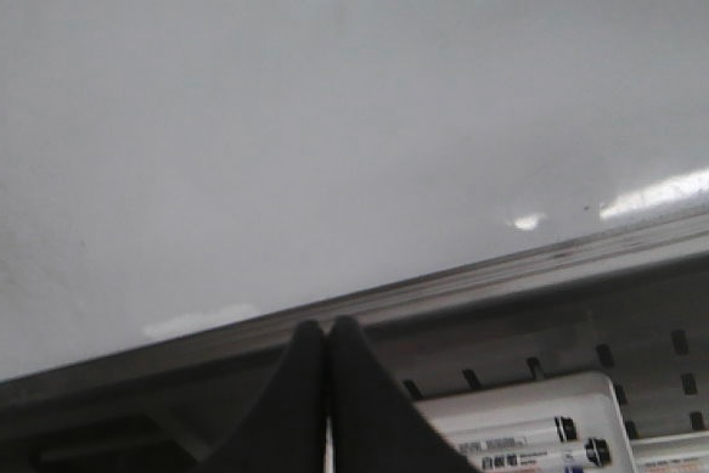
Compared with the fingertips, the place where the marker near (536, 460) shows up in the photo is lower.
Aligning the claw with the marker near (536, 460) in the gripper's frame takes 12.7 centimetres right and 19.6 centimetres down.
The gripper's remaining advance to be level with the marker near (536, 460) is 17.7 centimetres.
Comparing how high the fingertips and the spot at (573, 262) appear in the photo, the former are lower.
